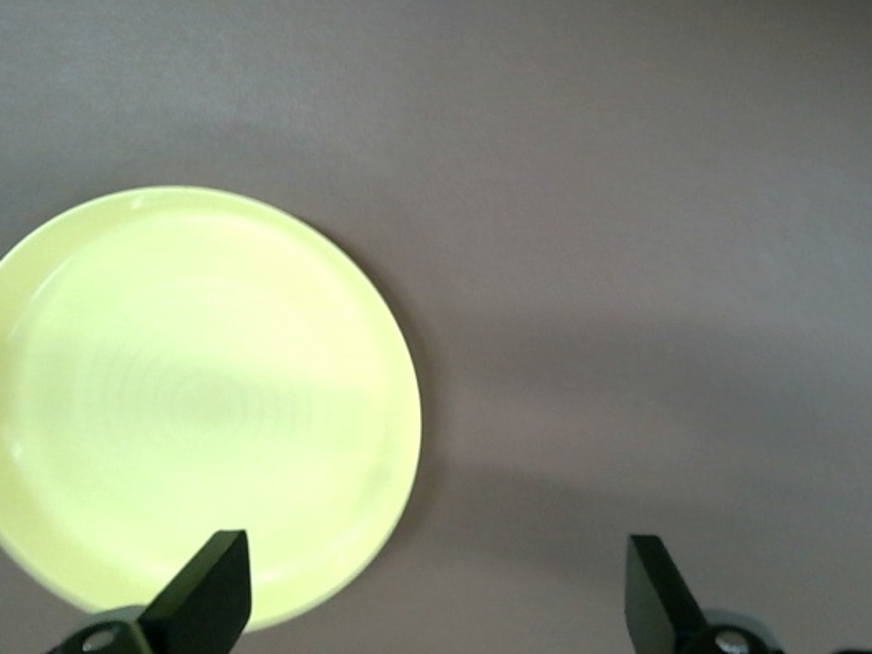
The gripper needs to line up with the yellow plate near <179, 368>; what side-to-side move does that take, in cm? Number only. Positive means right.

-11.6

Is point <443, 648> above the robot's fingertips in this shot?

no

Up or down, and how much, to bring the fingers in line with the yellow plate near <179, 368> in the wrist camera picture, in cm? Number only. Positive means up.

2.7

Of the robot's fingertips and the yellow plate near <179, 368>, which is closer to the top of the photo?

the yellow plate near <179, 368>

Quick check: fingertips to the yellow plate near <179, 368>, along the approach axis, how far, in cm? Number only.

10.5

